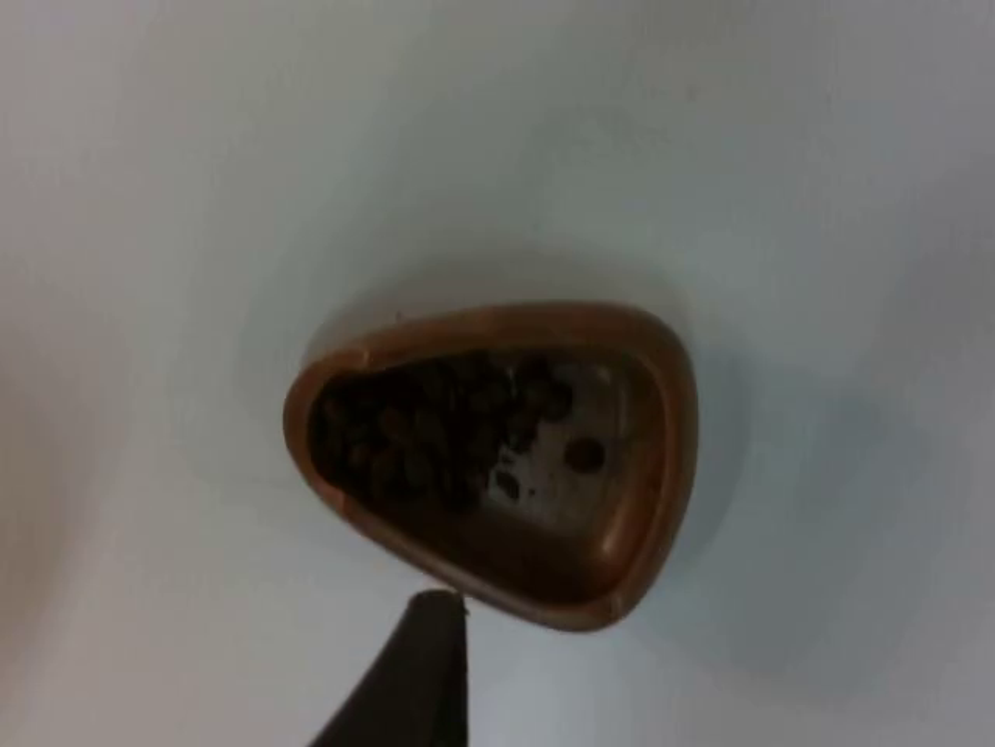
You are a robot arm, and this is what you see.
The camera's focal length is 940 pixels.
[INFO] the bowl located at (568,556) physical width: 9.0 cm
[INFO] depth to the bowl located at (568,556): 23.2 cm
